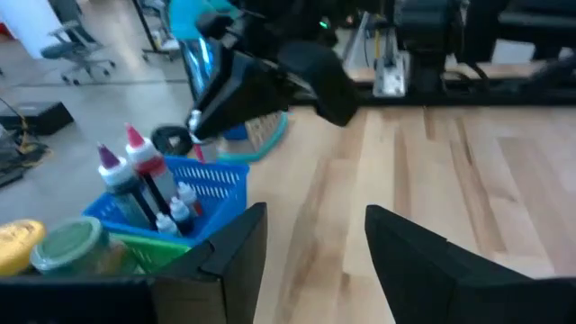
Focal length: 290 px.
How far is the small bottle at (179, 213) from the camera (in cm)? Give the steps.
Real size ≈ 4.4 cm
Edge pixels: (172, 198), (190, 232)
Apparent size = √((190 − 172)² + (232 − 198)²) = 38 px
Depth = focal length × real size / apparent size = 290 × 4.4 / 38 = 33.6 cm
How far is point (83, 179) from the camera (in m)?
2.031
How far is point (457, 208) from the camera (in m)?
0.310
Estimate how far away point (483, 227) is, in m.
0.288
